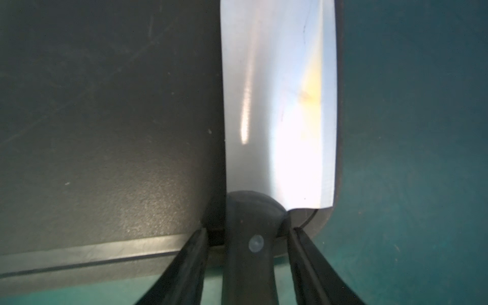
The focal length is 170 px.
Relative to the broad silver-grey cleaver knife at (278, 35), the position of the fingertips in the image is lower.
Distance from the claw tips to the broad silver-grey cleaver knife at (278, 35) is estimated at 11 centimeters.
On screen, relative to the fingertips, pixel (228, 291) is lower.
